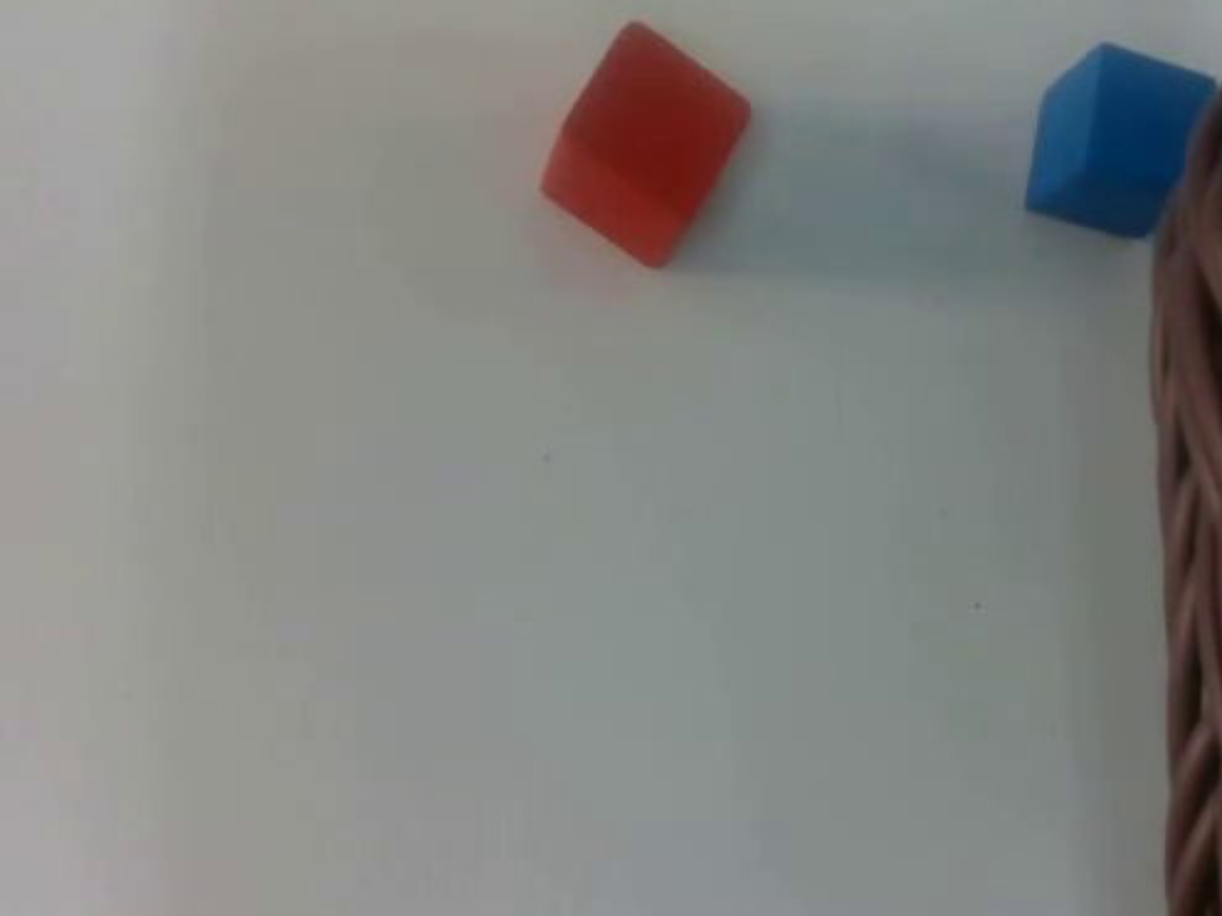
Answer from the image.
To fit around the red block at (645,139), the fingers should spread 1.2 in.
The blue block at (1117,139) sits 12.8 in from the camera.
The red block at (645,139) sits 11.4 in from the camera.
